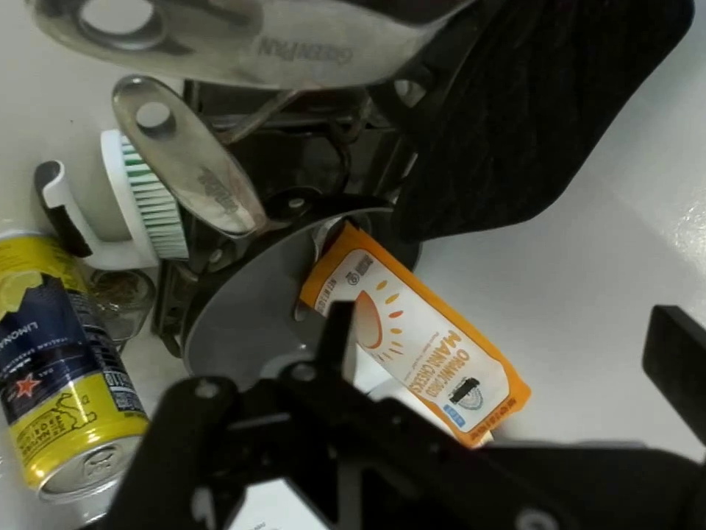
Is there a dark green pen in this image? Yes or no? No.
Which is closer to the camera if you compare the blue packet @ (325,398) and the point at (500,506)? No blue packet visible.
